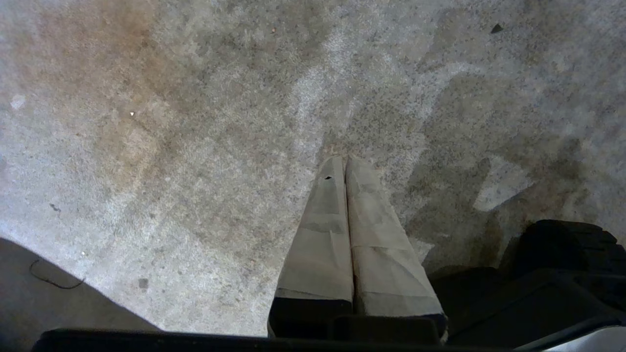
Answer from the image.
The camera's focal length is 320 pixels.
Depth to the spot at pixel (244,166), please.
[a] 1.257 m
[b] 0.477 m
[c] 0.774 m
[b] 0.477 m
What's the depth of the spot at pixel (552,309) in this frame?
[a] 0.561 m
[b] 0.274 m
[b] 0.274 m
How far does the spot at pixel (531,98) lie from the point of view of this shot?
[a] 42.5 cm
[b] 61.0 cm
[a] 42.5 cm
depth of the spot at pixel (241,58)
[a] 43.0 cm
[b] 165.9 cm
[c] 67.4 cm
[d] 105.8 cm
[a] 43.0 cm
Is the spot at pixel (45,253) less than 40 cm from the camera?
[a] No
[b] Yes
[a] No
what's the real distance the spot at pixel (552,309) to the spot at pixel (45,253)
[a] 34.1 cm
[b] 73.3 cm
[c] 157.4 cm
[b] 73.3 cm
